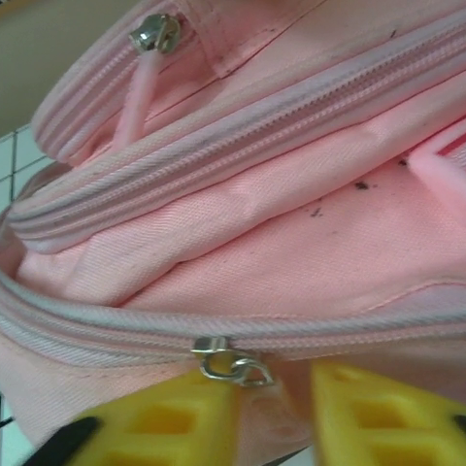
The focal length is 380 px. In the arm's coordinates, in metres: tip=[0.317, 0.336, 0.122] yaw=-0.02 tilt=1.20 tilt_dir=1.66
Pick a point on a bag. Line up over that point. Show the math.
Bag: at (277, 244)
Where the gripper would land: (275, 378)
Offset right in the picture ≈ 0.005 m
Offset up in the picture ≈ 0.026 m
Picture right, in the arm's axes = (cos(yaw), sin(yaw)) = (cos(-0.02), sin(-0.02)) = (1.000, -0.020)
Picture up, in the arm's axes = (-sin(yaw), cos(yaw)) = (0.020, 1.000)
Move = offset right × picture right + offset up × picture up = 0.005 × (1.000, -0.020) + 0.026 × (0.020, 1.000) = (0.006, 0.026) m
New position = tip + move = (0.317, 0.336) + (0.006, 0.026) = (0.323, 0.362) m
Distance to move = √(0.006² + 0.026²) = 0.027 m
Lined up before the move (within 0.02 m)? 0.027 ≥ 0.02, so no
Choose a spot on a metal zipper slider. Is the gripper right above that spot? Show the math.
Metal zipper slider: at (232, 364)
Where the gripper would land: (275, 378)
Offset right in the picture ≈ -0.006 m
Offset up in the picture ≈ -0.001 m
Picture right, in the arm's axes = (cos(yaw), sin(yaw)) = (cos(-0.02), sin(-0.02)) = (1.000, -0.020)
Picture up, in the arm's axes = (-sin(yaw), cos(yaw)) = (0.020, 1.000)
Move = offset right × picture right + offset up × picture up = -0.006 × (1.000, -0.020) + (-0.001) × (0.020, 1.000) = (-0.006, -0.001) m
New position = tip + move = (0.317, 0.336) + (-0.006, -0.001) = (0.311, 0.335) m
Distance to move = √((-0.006)² + (-0.001)²) = 0.006 m
Lined up (within 0.02 m)? 0.006 < 0.02, so yes
